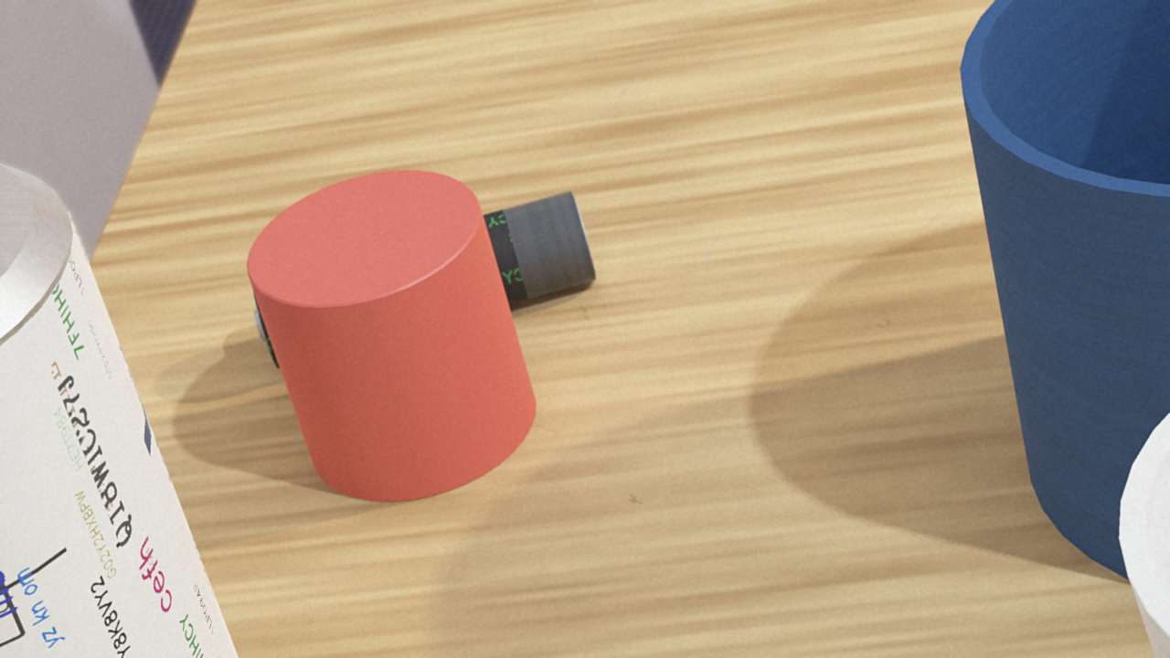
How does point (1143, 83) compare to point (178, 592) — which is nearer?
point (178, 592)

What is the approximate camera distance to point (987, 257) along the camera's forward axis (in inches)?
22.08

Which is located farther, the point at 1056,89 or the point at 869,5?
the point at 869,5

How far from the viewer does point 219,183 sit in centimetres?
65.0

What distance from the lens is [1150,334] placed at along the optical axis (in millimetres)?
442

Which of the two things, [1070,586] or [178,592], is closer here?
[178,592]

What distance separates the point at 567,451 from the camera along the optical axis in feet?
1.771

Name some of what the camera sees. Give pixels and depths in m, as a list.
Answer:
- cylinder (393, 334): 0.518 m

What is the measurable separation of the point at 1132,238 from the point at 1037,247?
0.021 meters

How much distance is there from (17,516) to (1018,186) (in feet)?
0.515

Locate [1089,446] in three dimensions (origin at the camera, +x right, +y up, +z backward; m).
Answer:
(0.079, -0.018, -0.466)

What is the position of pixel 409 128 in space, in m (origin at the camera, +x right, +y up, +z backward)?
(-0.039, 0.044, -0.652)

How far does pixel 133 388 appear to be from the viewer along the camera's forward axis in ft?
1.377

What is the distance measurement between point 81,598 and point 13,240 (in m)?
0.050

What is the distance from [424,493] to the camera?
0.537m

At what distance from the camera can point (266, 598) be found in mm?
524

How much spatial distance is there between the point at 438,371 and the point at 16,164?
4.478ft

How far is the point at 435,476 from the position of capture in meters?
0.535
